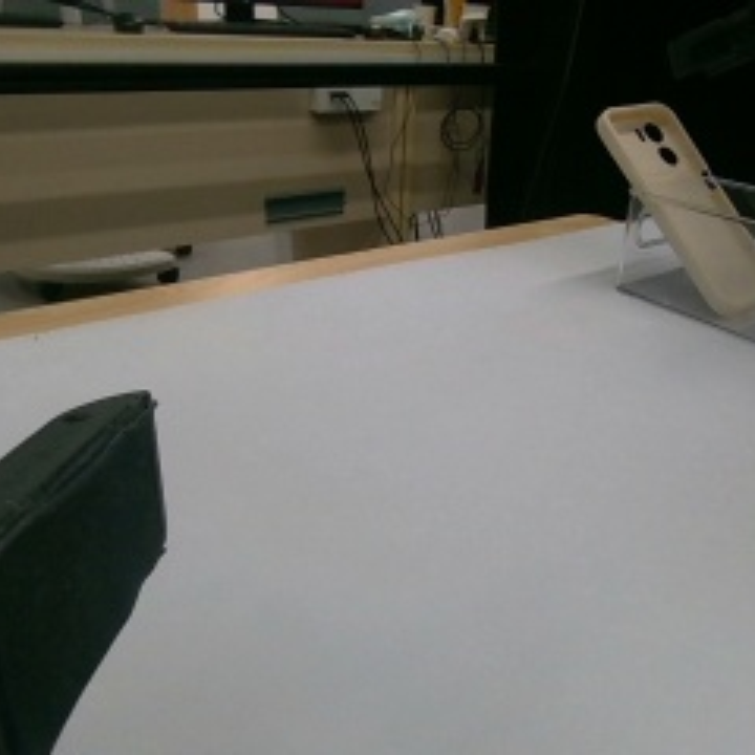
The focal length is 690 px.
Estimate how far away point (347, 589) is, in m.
0.228
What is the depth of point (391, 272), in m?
0.517
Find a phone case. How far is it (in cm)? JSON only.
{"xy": [643, 133], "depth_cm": 50.1}
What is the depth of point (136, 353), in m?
0.375
